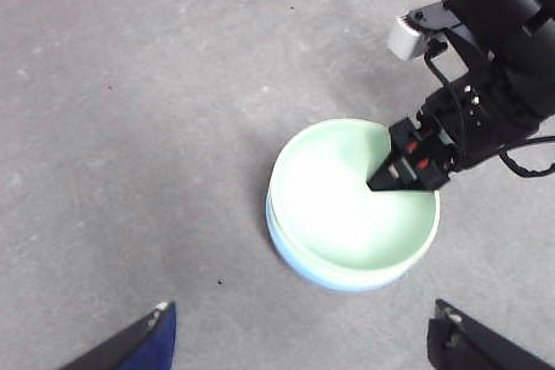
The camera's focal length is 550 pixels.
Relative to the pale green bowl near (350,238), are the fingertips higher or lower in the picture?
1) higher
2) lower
2
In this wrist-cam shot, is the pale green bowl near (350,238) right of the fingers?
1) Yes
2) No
1
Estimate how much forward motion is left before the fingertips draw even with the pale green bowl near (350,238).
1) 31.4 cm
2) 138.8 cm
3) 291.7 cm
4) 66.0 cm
1
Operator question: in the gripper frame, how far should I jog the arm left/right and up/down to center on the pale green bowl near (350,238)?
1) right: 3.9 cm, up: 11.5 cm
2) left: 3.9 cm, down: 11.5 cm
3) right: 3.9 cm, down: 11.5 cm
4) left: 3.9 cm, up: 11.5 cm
3
